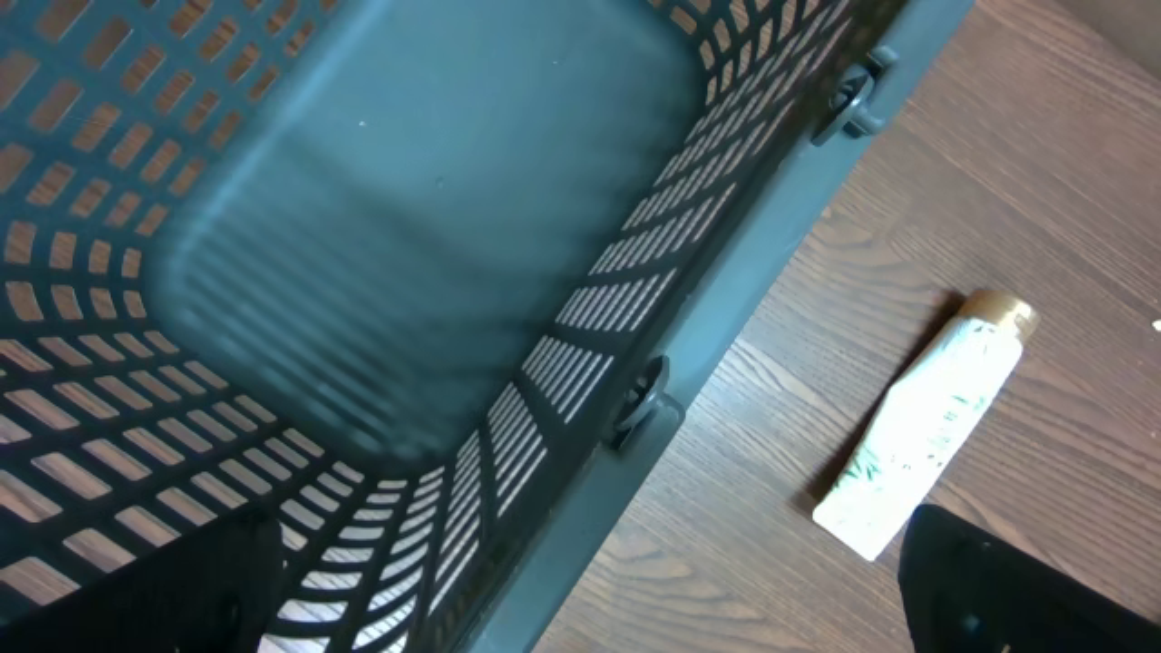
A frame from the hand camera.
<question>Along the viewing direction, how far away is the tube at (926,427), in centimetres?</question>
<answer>42.6 cm</answer>
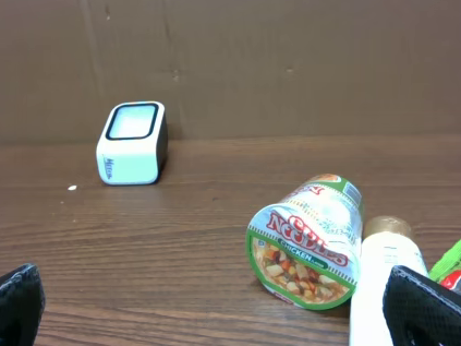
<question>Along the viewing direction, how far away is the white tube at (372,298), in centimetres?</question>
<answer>25.8 cm</answer>
